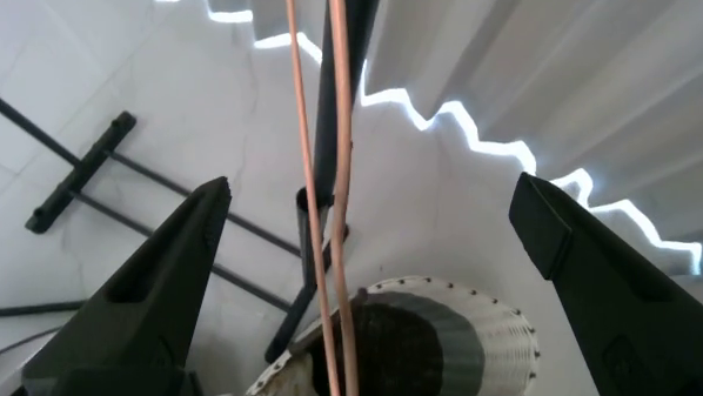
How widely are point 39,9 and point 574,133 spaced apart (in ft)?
5.524

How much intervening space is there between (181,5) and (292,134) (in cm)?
59.9

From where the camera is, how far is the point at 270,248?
106.2cm

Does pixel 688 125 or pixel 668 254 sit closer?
pixel 688 125

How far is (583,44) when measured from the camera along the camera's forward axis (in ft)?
2.731

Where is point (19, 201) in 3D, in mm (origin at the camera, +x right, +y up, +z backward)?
(-915, -10, -1009)

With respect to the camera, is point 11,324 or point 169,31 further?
point 169,31

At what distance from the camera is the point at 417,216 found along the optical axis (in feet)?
3.782

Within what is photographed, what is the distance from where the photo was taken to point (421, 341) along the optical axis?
37.13 inches

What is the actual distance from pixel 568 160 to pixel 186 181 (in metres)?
1.124

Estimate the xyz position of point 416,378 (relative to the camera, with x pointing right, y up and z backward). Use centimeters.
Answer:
(16.0, -44.4, -93.8)

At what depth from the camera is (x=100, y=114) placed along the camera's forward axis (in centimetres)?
111.5

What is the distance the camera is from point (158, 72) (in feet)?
3.866

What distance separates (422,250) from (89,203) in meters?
0.947

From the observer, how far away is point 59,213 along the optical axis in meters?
1.008

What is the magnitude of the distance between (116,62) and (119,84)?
0.255ft

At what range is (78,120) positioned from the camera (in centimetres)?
109.8

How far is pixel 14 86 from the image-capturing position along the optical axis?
1.102 m

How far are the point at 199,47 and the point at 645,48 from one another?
3.926 feet

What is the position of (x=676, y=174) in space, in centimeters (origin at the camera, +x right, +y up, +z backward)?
(82.9, 6.0, -97.4)

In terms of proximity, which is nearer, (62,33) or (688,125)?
(688,125)
